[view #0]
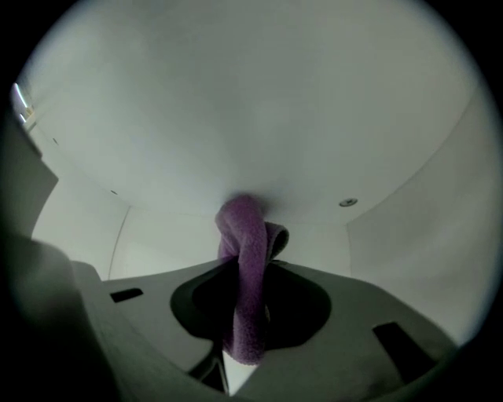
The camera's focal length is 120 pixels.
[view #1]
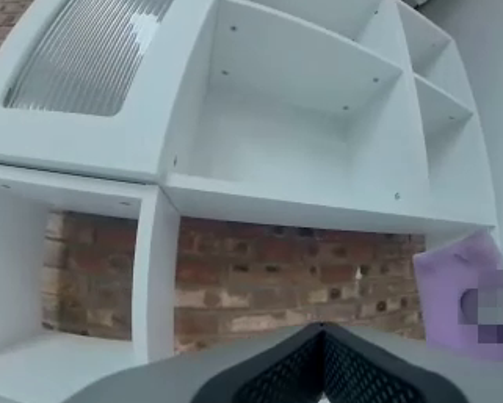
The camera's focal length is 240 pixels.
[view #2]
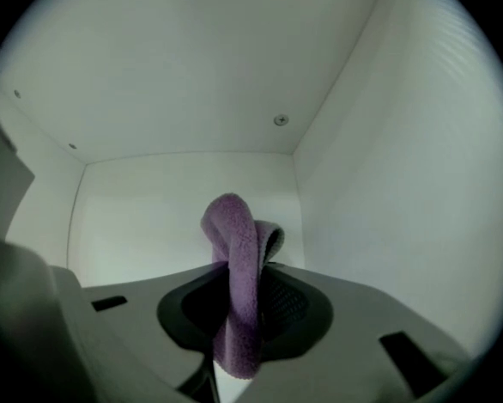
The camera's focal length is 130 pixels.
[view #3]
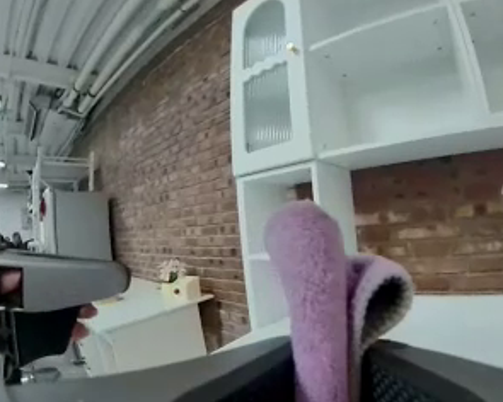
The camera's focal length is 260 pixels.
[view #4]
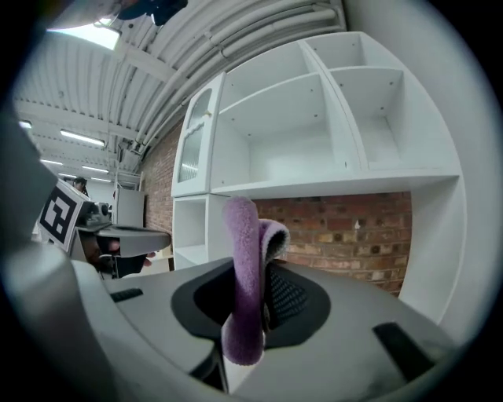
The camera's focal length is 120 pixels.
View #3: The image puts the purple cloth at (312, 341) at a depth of 7.6cm.
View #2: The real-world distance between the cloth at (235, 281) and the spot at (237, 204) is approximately 5.7cm.
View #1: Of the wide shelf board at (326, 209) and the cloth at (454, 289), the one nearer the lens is the cloth.
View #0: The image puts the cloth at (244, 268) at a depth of 8.2cm.
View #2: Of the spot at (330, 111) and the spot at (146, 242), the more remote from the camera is the spot at (146, 242).
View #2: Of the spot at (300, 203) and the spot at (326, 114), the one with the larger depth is the spot at (300, 203).
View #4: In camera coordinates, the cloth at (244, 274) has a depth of 7.9cm.
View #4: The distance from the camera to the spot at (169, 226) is 120.8cm.
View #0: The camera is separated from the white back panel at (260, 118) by 4.3cm.
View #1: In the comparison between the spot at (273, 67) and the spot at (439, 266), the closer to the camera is the spot at (439, 266).
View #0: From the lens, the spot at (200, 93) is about 3.4cm away.
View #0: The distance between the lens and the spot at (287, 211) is 11.9cm.
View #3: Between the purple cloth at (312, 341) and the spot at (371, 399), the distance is 3.6cm.
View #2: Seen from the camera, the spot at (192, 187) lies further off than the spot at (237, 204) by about 5.2cm.
